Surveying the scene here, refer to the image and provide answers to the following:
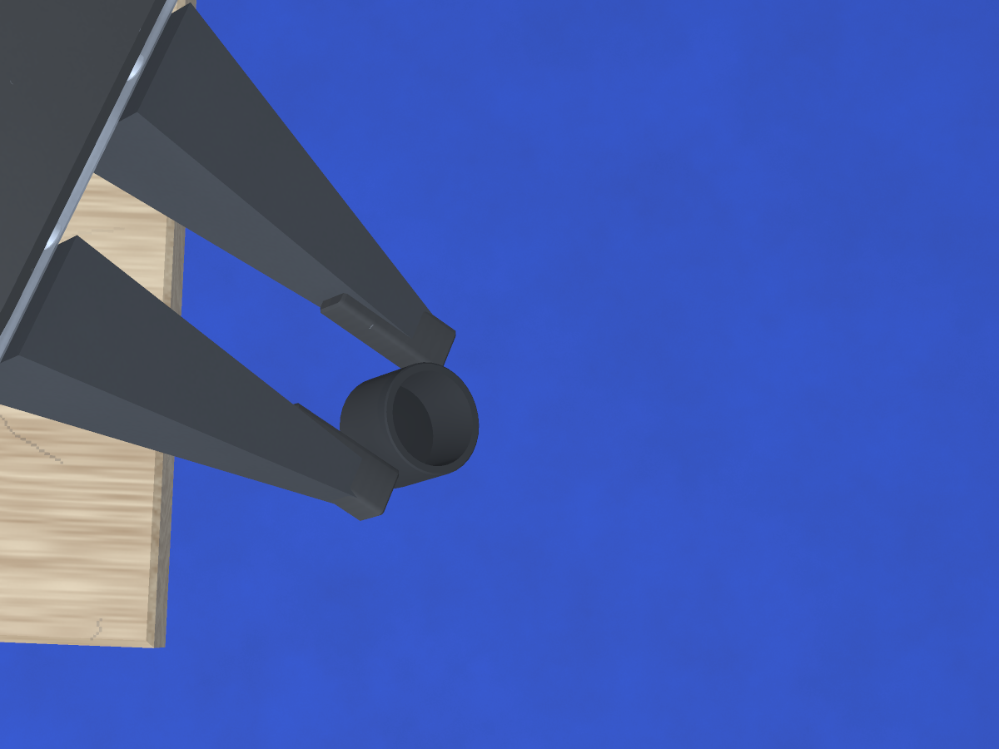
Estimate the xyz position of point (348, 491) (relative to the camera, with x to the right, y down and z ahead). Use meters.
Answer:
(-0.026, 0.020, 0.506)

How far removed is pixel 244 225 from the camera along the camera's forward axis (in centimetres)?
50.6

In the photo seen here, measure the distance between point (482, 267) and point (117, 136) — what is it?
126.8cm

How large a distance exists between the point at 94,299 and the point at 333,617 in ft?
4.200

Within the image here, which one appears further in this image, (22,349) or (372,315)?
(372,315)

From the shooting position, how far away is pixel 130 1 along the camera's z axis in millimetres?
477

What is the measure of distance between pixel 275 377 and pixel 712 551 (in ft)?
0.917

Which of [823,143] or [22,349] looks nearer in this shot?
[22,349]

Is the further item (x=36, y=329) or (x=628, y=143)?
(x=628, y=143)

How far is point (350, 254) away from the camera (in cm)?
51.3

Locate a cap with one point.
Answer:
[414, 421]

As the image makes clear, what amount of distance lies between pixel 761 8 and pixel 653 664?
0.398m

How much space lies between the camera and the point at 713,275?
176.0 cm

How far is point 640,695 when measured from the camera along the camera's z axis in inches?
68.47

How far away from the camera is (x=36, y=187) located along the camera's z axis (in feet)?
1.511

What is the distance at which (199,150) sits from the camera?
1.616 ft

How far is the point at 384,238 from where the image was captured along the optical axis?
1.763 meters

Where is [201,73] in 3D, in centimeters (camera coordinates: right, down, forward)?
(-5.0, -5.1, 49.5)
